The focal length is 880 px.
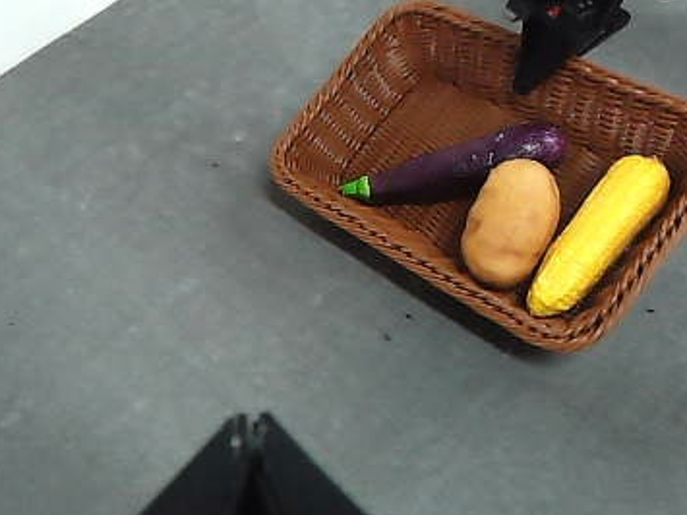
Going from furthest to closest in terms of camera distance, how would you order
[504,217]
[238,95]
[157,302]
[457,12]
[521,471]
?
1. [238,95]
2. [457,12]
3. [157,302]
4. [504,217]
5. [521,471]

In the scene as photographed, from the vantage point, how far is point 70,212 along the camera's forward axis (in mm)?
746

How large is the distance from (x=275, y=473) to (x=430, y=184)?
0.57 metres

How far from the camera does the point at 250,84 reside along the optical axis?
0.84 metres

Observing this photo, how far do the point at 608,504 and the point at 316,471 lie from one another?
48.5 centimetres

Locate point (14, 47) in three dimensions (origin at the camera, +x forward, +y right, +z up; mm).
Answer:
(885, -340, 218)

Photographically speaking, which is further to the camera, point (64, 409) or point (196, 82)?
point (196, 82)

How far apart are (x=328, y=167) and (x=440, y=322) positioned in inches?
6.59

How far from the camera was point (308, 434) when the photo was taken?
0.59 meters

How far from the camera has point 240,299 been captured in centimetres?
66.8

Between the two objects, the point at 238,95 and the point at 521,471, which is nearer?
the point at 521,471

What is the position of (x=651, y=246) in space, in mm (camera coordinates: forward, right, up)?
(586, 194, 7)

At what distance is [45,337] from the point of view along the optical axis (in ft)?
2.16

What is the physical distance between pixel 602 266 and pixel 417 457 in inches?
6.89

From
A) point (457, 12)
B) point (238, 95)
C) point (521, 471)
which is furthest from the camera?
point (238, 95)

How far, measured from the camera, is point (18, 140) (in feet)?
2.67

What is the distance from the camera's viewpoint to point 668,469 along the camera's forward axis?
56.2 cm

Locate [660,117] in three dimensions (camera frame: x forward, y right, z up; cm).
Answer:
(64.2, 21.9, 9.8)

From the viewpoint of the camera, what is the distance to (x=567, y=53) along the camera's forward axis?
652mm

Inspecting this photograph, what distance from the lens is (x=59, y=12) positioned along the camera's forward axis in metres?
0.91

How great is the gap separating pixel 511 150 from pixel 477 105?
0.349 ft

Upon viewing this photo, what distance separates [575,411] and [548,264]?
9.7 centimetres

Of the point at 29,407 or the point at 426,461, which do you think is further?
the point at 29,407
